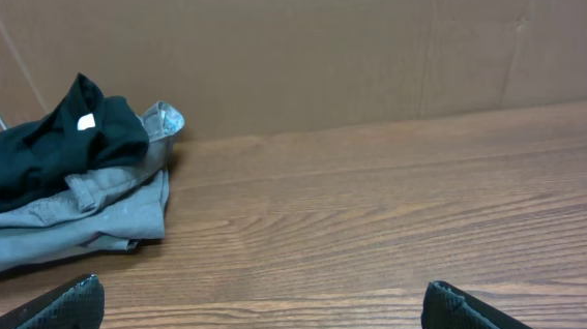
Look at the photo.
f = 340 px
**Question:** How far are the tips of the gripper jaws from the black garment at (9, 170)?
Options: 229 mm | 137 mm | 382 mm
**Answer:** 382 mm

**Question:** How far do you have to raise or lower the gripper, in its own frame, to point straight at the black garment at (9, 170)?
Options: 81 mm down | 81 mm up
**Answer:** 81 mm down

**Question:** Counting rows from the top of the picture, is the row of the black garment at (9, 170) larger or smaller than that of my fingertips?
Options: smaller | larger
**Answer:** smaller

